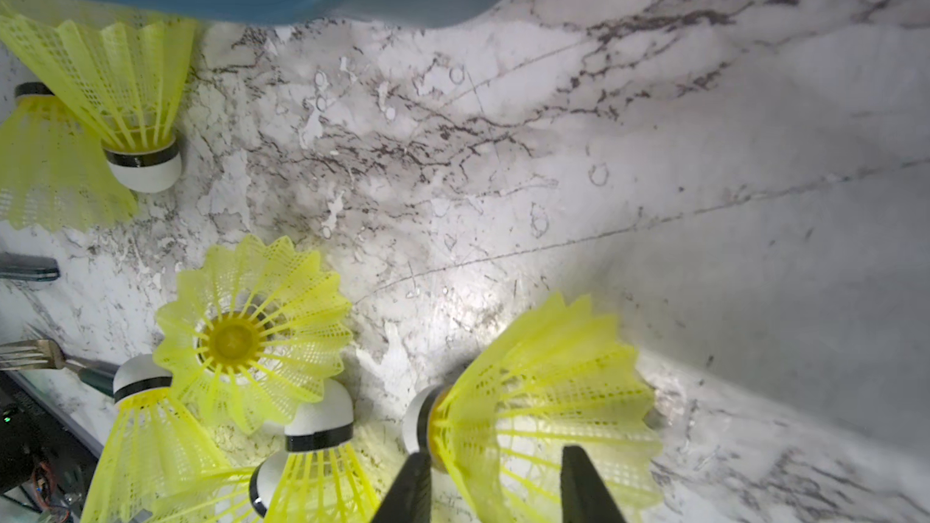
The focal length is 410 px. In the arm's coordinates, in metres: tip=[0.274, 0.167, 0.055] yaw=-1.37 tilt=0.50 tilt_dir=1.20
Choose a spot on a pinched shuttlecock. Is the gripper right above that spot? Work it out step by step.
Pinched shuttlecock: pixel (258, 336)
Where the gripper would land: (535, 413)
Gap right in the picture: about -0.118 m
Gap up in the picture: about 0.001 m
Picture right, in the arm's axes = (cos(yaw), sin(yaw)) = (cos(-1.37), sin(-1.37)) = (0.199, -0.980)
Picture up, in the arm's axes = (-sin(yaw), cos(yaw)) = (0.980, 0.199)
Move = gap right * picture right + gap up * picture up = -0.118 * (0.199, -0.980) + 0.001 * (0.980, 0.199) = (-0.023, 0.116) m
Goal = tip + move = (0.274, 0.167) + (-0.023, 0.116) = (0.251, 0.283) m
Distance to move = sqrt((-0.023)^2 + 0.116^2) = 0.118 m
Lined up (within 0.02 m)? 0.118 >= 0.02, so no
